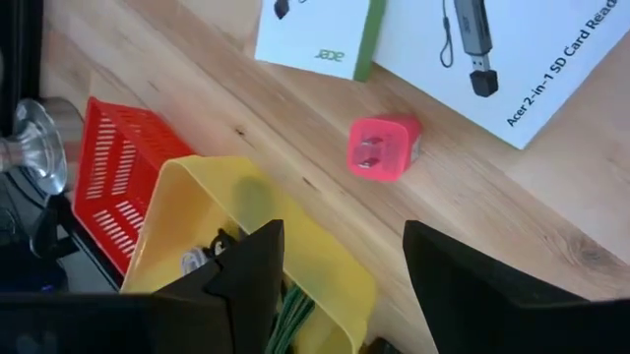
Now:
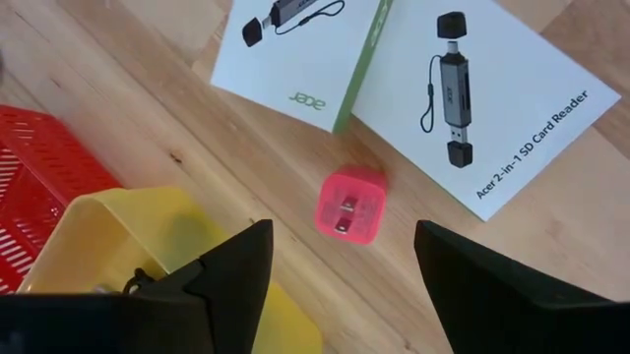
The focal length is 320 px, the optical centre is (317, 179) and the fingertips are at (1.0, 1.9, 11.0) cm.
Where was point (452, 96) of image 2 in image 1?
[469, 25]
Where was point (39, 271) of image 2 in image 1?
[148, 230]
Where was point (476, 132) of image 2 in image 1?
[500, 59]
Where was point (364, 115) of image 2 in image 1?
[387, 62]
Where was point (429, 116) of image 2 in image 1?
[448, 50]
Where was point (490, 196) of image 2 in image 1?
[523, 121]
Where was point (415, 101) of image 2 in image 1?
[433, 38]
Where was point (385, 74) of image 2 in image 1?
[400, 18]
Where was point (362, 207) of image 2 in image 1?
[388, 145]
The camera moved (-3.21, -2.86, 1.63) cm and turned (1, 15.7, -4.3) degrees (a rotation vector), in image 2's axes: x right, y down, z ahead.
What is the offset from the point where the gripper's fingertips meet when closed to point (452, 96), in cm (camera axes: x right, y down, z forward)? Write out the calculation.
Match in image 1: (469, 25)
Lens distortion: small
Corrected for the turn = (469, 25) rotated by (-1, -15.7, 4.3) degrees = (381, 52)
Parallax in x = 381 - 452 = -71 px
Pixels from centre = 381 - 317 = 64 px
Depth = (focal length * move right - pixels from centre * move ahead) / parallax = (320 * (-3.21) - 64 * 1.63) / (-71) = (-1027.2 - 104.32) / (-71) = -1131.52 / (-71) = 15.9 cm
Right of the camera = (x - centre x) * depth / focal length = (452 - 317) * 15.9 / 320 = 6.7 cm
Down from the camera = (y - centre y) * depth / focal length = (96 - 179) * 15.9 / 320 = -4.1 cm
From the fingertips = (right, down, depth) - fingertips = (6.7, -4.1, 15.9) - (1.0, 1.9, 11.0) = (5.7, -6.0, 4.9) cm
Is that point where the fingertips would close? no
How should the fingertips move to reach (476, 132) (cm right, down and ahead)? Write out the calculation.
Match in image 1: (500, 59)
Lens distortion: small
Corrected for the turn = (500, 59) rotated by (-1, -15.7, 4.3) degrees = (404, 87)
Parallax in x = 404 - 476 = -72 px
Pixels from centre = 404 - 317 = 87 px
Depth = (focal length * move right - pixels from centre * move ahead) / parallax = (320 * (-3.21) - 87 * 1.63) / (-72) = (-1027.2 - 141.81) / (-72) = -1169.01 / (-72) = 16.2 cm
Right of the camera ≈ 8.2 cm
Down from the camera ≈ -2.4 cm
From the fingertips = (right, down, depth) - fingertips = (8.2, -2.4, 16.2) - (1.0, 1.9, 11.0) = (7.2, -4.3, 5.2) cm
Is that point where the fingertips would close? no
